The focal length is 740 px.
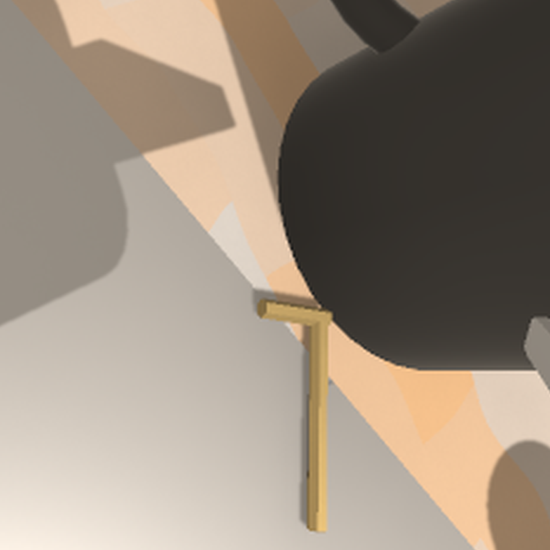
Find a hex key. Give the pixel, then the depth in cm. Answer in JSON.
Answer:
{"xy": [317, 397], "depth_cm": 15.8}

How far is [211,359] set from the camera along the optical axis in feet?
0.49

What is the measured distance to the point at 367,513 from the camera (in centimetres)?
16.5

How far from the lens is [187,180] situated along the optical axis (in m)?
0.15

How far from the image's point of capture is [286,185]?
16.1cm

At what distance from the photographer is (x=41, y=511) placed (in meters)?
0.13

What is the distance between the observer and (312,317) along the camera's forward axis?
0.16 m

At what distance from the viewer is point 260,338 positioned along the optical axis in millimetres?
155

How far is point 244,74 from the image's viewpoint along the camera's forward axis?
6.37 inches
